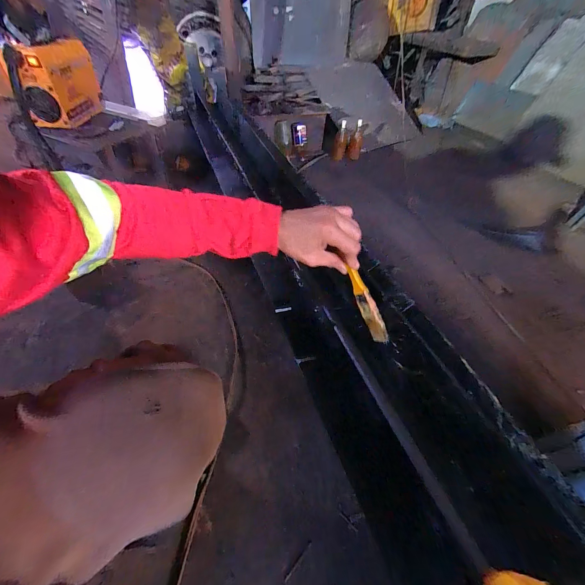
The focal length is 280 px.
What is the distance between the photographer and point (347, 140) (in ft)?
4.671

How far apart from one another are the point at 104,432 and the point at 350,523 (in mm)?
471

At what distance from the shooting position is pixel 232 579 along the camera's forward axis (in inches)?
16.90

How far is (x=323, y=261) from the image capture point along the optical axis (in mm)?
378

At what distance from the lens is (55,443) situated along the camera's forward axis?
18.5 centimetres

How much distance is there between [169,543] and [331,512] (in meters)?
0.272

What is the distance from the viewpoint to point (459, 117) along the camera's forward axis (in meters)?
1.877

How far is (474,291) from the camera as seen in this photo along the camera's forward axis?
846 millimetres

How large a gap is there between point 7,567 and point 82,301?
66.1cm

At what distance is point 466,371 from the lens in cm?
36.2

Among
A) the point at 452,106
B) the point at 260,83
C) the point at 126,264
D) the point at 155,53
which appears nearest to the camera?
the point at 126,264

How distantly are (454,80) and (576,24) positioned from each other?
24.59 inches

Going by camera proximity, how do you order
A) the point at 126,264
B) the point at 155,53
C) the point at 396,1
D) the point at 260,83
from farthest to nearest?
1. the point at 396,1
2. the point at 260,83
3. the point at 155,53
4. the point at 126,264

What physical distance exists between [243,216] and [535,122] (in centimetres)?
208.4

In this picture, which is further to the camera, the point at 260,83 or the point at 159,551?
the point at 260,83

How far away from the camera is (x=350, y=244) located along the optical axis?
0.348m

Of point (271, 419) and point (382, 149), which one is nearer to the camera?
point (271, 419)

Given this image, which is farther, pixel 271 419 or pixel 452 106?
pixel 452 106

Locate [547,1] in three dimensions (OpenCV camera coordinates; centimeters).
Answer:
(151.3, -172.9, 165.4)

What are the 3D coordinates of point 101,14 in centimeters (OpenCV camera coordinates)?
(-86.3, -125.5, 125.7)

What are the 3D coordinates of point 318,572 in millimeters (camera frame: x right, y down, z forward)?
(40, 435, 433)

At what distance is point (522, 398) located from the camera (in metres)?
0.662

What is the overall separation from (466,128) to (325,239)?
2.130m
